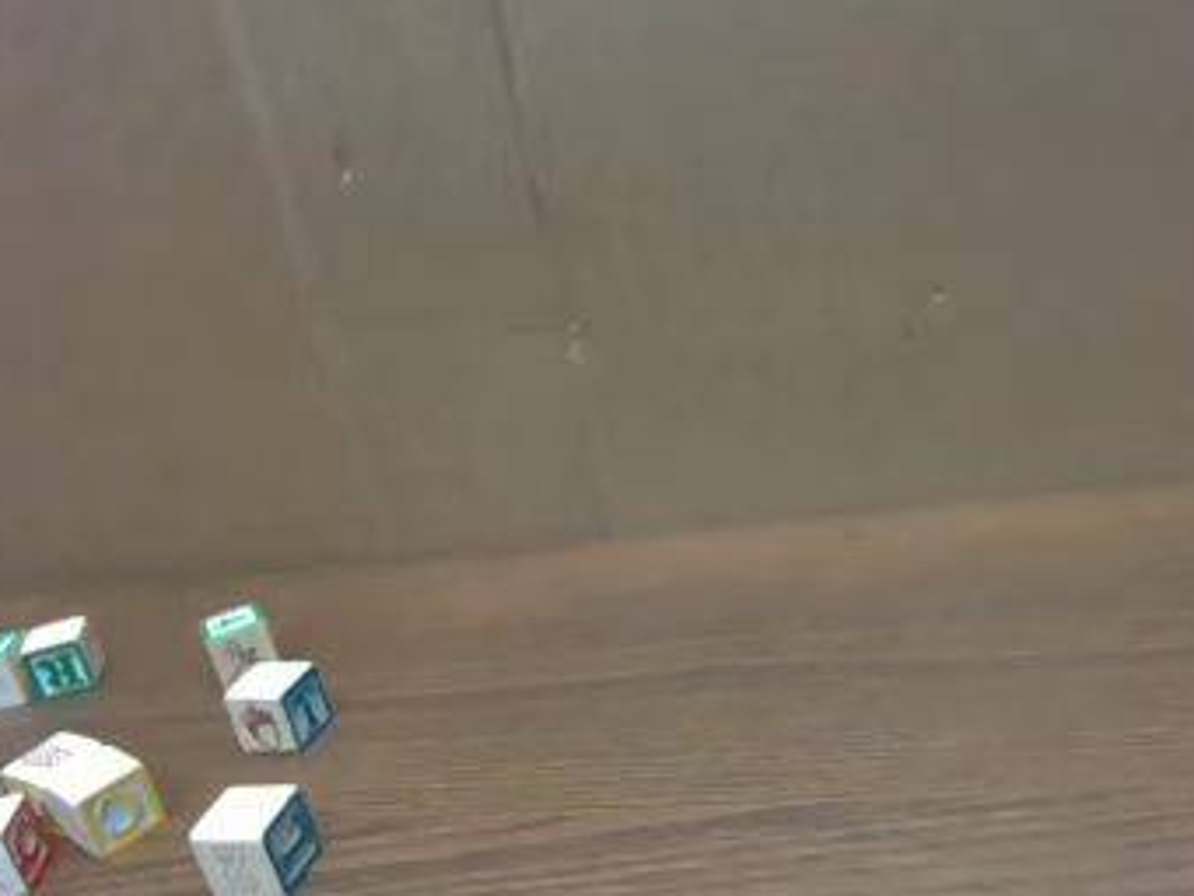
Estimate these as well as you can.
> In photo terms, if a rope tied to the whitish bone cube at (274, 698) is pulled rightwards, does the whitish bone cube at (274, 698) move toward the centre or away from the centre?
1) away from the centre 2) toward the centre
2
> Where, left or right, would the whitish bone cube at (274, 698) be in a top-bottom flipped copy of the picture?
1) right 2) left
2
